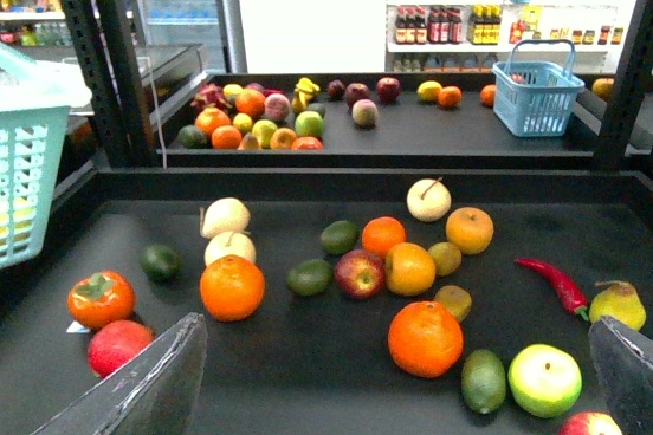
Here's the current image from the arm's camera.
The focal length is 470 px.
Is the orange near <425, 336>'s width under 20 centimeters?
Yep.
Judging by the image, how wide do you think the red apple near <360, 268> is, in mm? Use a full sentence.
The breadth of the red apple near <360, 268> is about 80 millimeters.
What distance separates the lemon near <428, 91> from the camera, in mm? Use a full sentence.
The lemon near <428, 91> sits 1675 millimeters from the camera.
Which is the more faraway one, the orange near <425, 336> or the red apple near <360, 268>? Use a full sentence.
Of the orange near <425, 336> and the red apple near <360, 268>, the one with the larger depth is the red apple.
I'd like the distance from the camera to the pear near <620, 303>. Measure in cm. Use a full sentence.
Relative to the camera, the pear near <620, 303> sits at a depth of 66.8 centimeters.
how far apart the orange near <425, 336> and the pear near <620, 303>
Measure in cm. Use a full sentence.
From the orange near <425, 336> to the pear near <620, 303> it is 30.2 centimeters.
